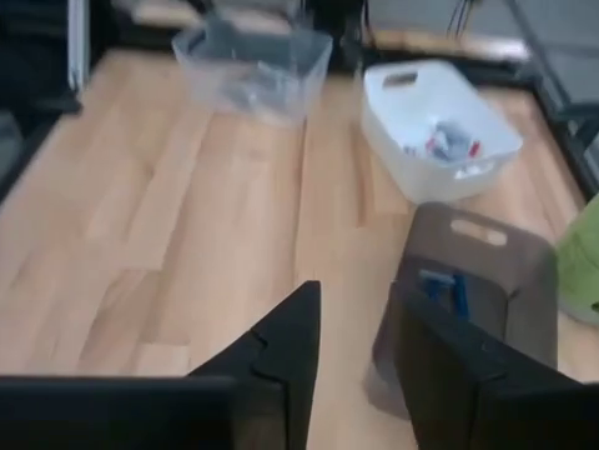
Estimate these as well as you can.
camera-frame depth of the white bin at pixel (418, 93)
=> Around 0.569 metres.
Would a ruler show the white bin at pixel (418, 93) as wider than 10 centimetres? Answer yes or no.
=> Yes.
